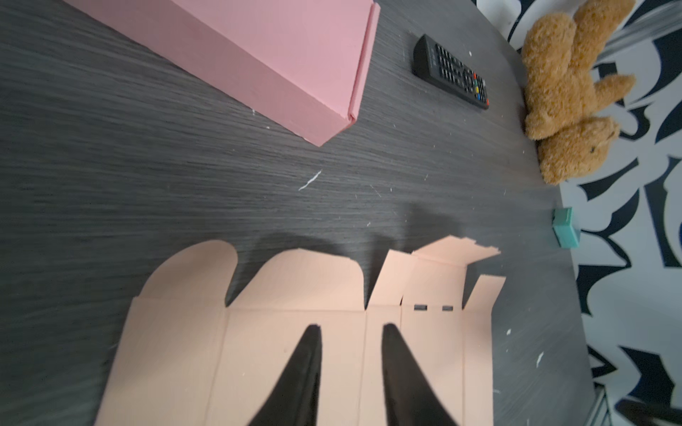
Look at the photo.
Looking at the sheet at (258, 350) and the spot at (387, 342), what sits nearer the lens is the spot at (387, 342).
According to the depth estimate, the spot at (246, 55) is 12.3 cm from the camera.
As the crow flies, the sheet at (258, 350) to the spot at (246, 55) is 15.4 cm.
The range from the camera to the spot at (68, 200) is 10.4 cm.
